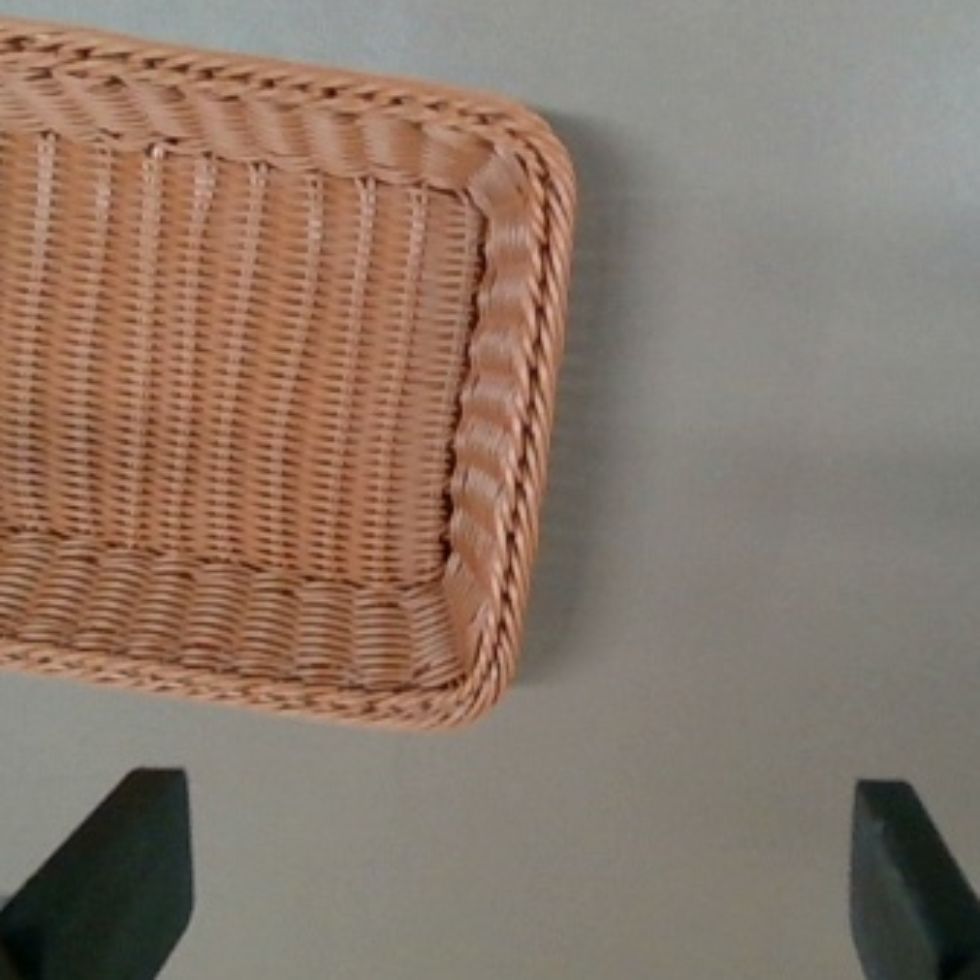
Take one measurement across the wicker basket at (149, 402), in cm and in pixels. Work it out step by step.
Physical span ≈ 24.5 cm
Edges: (36, 668), (130, 38)
Span in the image = sqrt((130 - 36)^2 + (668 - 38)^2) = 637 px
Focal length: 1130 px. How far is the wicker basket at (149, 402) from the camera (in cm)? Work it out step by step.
Distance = focal length * physical span / span in the image = 1130 * 24.5 / 637 = 43.5 cm
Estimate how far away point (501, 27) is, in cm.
44.7
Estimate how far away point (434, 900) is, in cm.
53.1
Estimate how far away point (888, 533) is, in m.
0.49
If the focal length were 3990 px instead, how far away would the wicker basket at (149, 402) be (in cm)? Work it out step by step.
Distance = focal length * physical span / span in the image = 3990 * 24.5 / 637 = 153.5 cm
